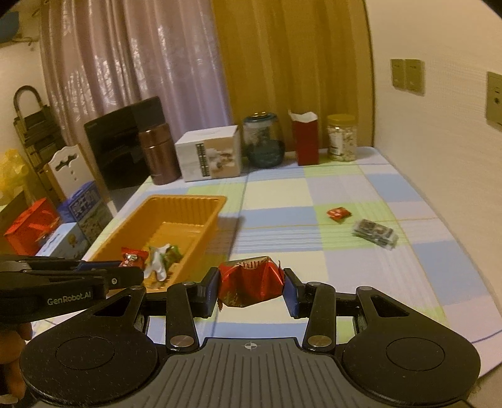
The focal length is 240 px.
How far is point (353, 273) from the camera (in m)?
0.349
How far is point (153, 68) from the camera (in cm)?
137.2
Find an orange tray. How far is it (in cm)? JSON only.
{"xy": [184, 221], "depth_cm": 54.3}
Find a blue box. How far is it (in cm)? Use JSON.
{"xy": [66, 243], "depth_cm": 73.5}
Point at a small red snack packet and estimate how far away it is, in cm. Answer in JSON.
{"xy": [250, 281], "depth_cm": 13.2}
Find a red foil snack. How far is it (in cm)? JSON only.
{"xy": [337, 214], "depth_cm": 46.1}
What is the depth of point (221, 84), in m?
1.400
